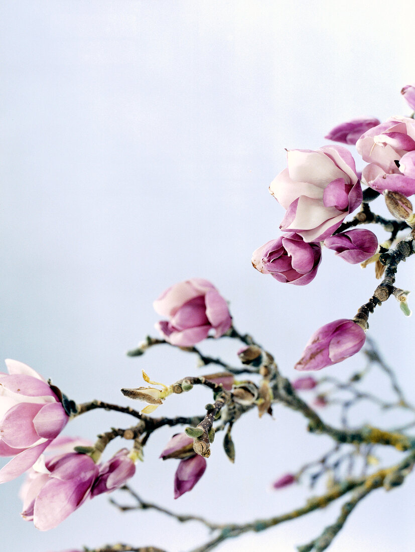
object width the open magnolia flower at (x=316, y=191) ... 7.2 cm.
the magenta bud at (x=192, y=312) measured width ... 6.1 cm.
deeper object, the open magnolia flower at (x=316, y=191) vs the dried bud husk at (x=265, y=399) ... The dried bud husk.
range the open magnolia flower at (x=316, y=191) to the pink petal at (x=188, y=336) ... 15.4 cm.
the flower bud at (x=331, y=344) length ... 5.7 cm.
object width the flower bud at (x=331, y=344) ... 2.9 cm.
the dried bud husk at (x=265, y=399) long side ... 3.3 cm.
